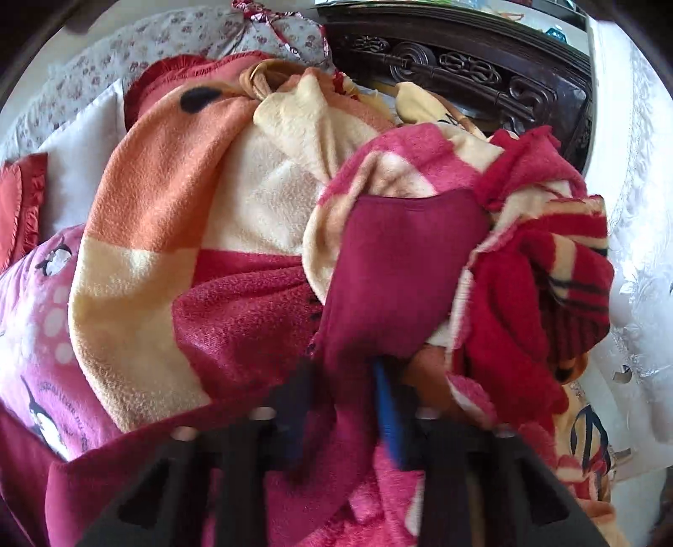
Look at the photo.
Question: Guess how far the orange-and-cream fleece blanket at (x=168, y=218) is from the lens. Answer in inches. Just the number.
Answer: 5

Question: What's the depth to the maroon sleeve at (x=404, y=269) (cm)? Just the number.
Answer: 11

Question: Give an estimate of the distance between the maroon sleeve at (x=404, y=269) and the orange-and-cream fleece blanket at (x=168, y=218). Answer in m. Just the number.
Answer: 0.13

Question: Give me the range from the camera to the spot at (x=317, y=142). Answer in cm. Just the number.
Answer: 13

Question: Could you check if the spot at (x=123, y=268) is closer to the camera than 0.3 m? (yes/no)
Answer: yes

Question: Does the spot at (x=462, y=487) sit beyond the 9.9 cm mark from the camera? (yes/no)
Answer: no

